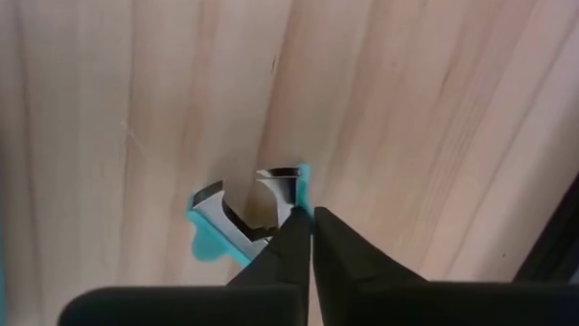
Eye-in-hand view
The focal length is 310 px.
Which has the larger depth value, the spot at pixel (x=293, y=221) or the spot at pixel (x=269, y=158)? The spot at pixel (x=269, y=158), it's more distant.
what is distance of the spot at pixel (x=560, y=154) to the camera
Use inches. Roughly 5.0 inches from the viewpoint.
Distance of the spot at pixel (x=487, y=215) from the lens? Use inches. Its depth is about 5.4 inches.
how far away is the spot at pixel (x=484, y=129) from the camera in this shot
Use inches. I'd say 4.8 inches.
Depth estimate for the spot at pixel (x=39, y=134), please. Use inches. It's 4.5 inches away.
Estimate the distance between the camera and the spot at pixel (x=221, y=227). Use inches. Maybe 4.7 inches.
